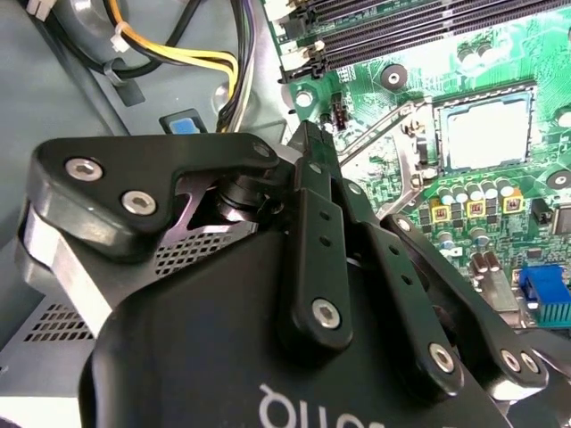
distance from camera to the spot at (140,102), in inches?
8.0
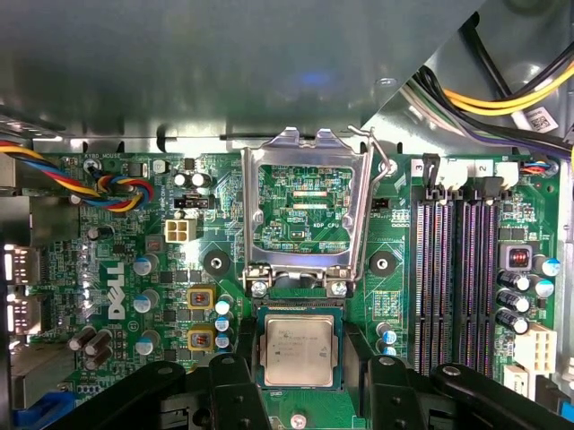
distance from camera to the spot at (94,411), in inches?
3.2
